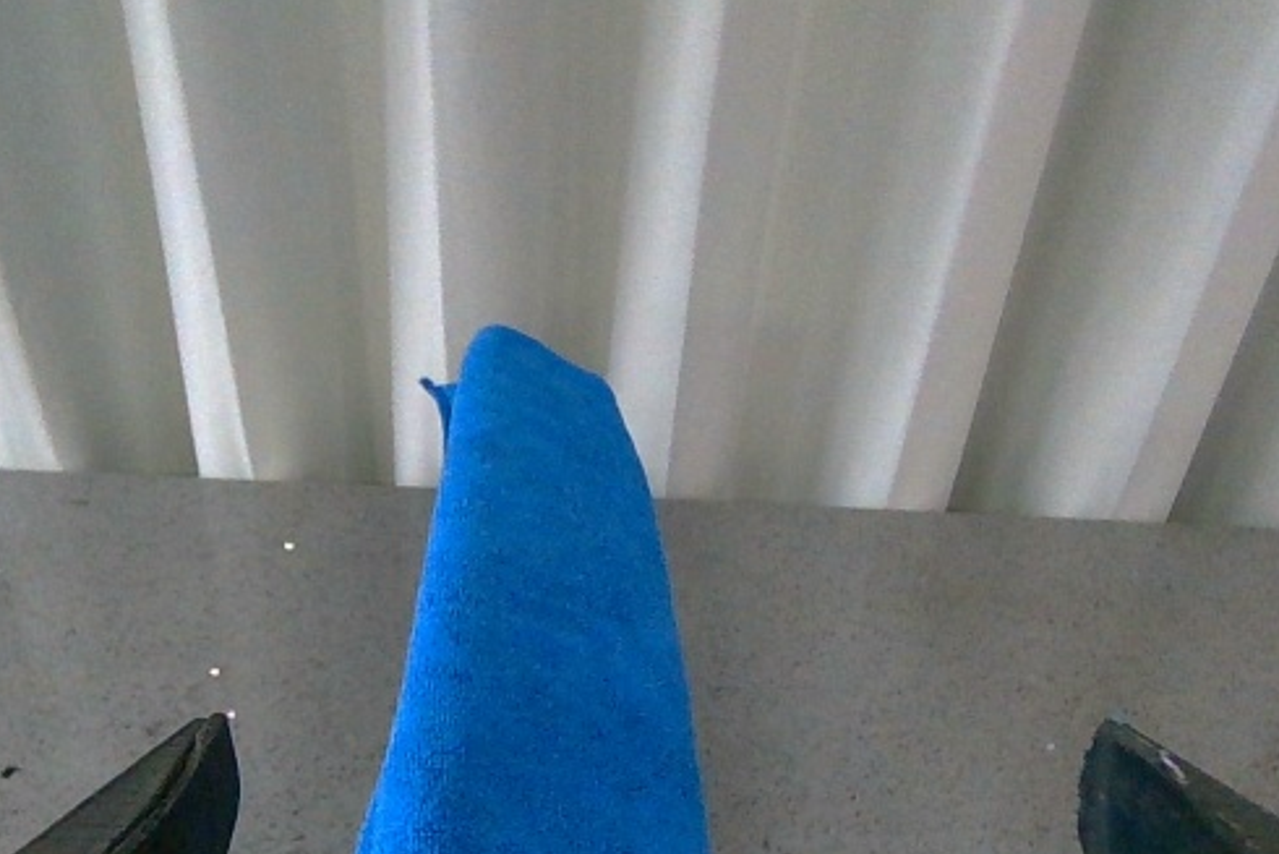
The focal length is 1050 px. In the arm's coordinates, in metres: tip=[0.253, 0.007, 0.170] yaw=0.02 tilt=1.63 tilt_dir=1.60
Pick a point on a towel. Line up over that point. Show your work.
Towel: pixel (541, 714)
Going straight down, the gripper lands: below the picture
Error right in the picture: about -0.009 m
Error up in the picture: about 0.176 m
Picture right, in the arm's axes = (cos(yaw), sin(yaw)) = (cos(0.02), sin(0.02)) = (1.000, 0.020)
Picture up, in the arm's axes = (-sin(yaw), cos(yaw)) = (-0.020, 1.000)
Move = error right * picture right + error up * picture up = -0.009 * (1.000, 0.020) + 0.176 * (-0.020, 1.000) = (-0.013, 0.176) m
Goal = tip + move = (0.253, 0.007) + (-0.013, 0.176) = (0.240, 0.183) m
Distance to move = sqrt((-0.013)^2 + 0.176^2) = 0.176 m
Lined up before moving (within 0.02 m)? 0.176 >= 0.02, so no
